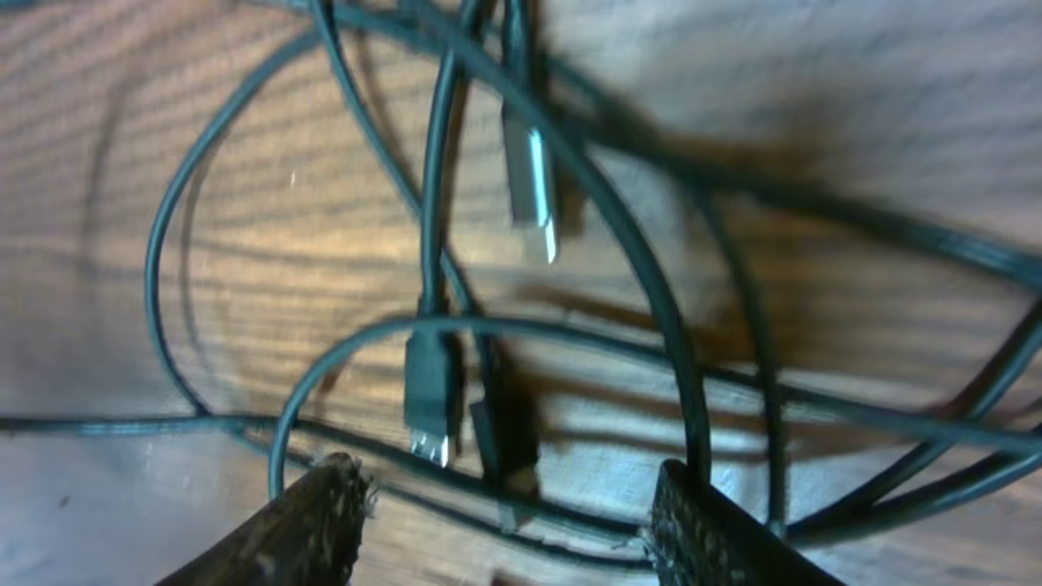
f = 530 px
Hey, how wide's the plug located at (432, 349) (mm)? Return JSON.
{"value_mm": 15}

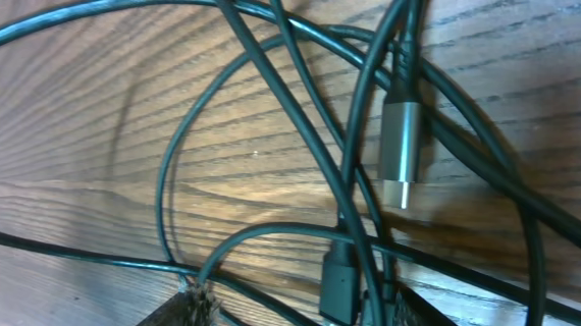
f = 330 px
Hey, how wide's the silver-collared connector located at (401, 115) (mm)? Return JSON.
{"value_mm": 11}

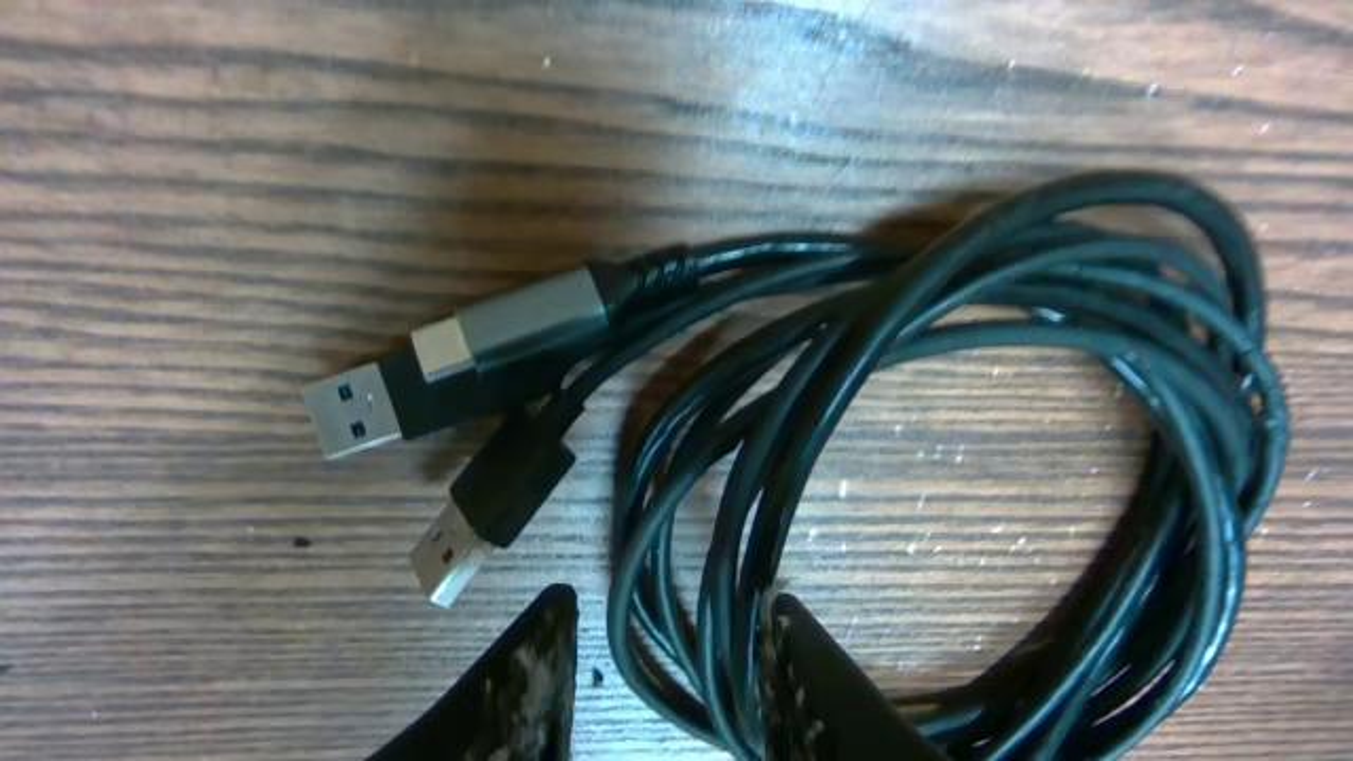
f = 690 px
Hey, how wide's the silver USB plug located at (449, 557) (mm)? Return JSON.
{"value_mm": 12}

